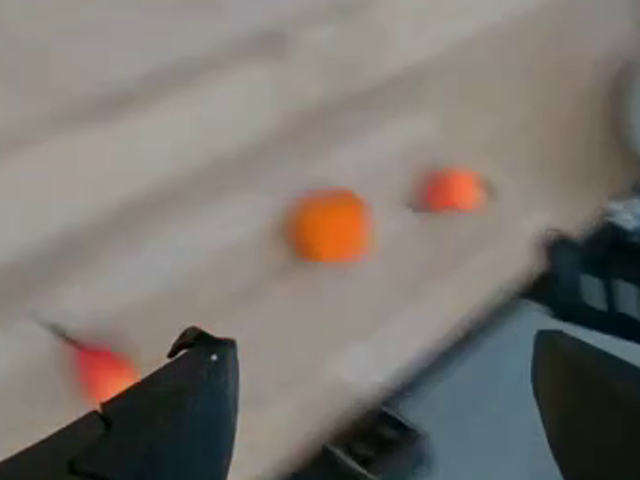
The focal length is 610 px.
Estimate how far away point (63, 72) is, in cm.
26.0
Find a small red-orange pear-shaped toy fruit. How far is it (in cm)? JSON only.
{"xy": [454, 185], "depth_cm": 38.1}
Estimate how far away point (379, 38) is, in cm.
35.4
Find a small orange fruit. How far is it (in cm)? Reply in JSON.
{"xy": [332, 213], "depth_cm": 32.5}
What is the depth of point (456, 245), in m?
0.418
